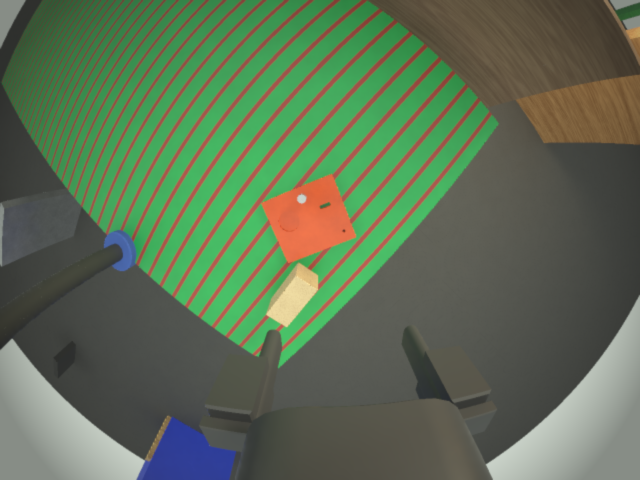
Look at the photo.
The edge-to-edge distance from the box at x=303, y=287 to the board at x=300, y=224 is 0.3 inches.
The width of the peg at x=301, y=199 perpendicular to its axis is 0.6 inches.
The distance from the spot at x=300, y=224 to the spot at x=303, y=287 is 4.2 inches.
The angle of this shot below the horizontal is 75°.
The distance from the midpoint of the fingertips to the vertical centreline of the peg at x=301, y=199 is 2.3 inches.
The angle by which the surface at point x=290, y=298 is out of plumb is 90°.
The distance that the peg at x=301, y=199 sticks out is 0.9 inches.
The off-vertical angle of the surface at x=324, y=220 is 90°.
